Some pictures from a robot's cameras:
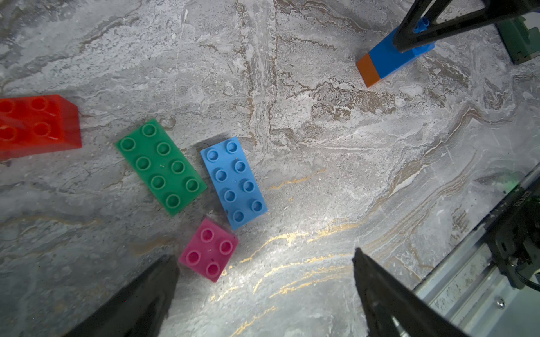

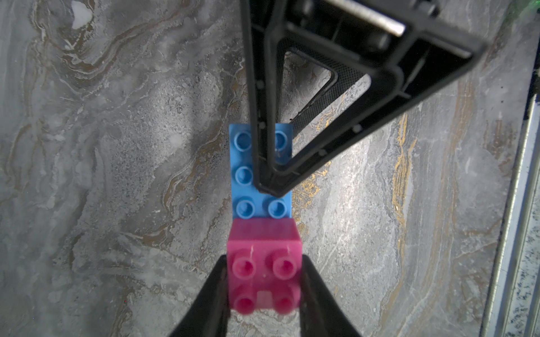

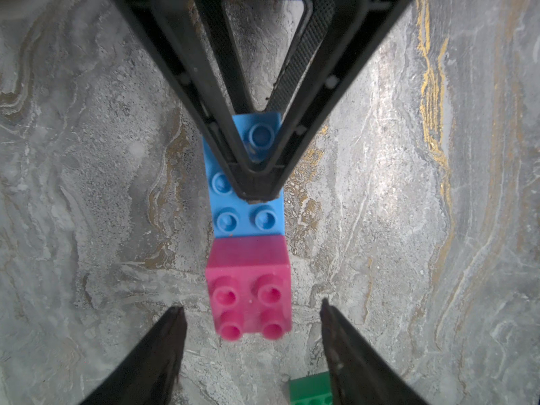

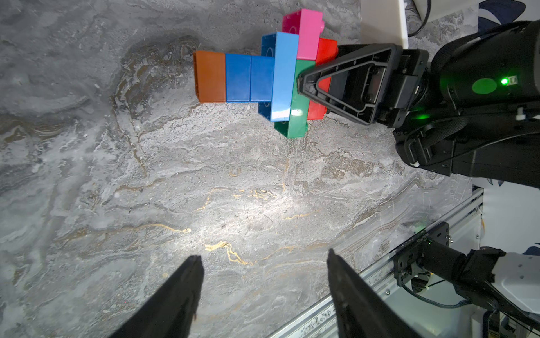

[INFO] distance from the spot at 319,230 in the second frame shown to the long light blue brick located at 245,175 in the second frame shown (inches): 5
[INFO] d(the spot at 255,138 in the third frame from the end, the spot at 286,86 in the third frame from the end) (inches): 4
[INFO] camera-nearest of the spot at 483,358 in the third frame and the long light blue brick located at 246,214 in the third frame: long light blue brick located at 246,214 in the third frame
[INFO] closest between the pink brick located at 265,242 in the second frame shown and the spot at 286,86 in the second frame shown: pink brick located at 265,242 in the second frame shown
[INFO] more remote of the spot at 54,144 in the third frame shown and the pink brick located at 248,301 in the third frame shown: spot at 54,144 in the third frame shown
